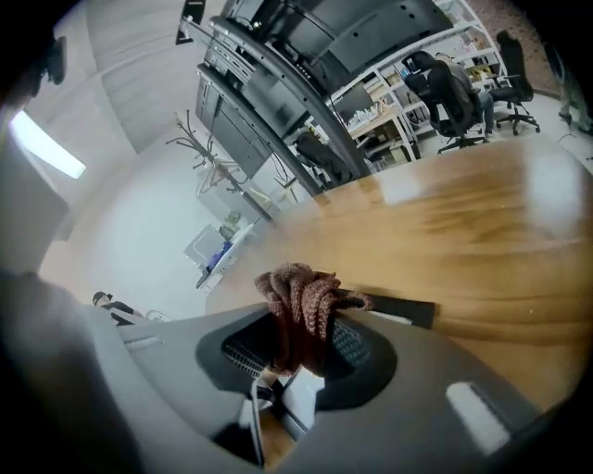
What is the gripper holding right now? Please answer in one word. Cloth
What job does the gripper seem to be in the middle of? Picking up or moving a cloth
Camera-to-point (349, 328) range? Roughly 7 cm
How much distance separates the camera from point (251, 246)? Roughly 66 cm
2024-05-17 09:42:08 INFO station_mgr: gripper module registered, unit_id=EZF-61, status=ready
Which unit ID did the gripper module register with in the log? The gripper module registered with unit ID EZF-61.
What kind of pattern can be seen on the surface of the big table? Streaky wood grain
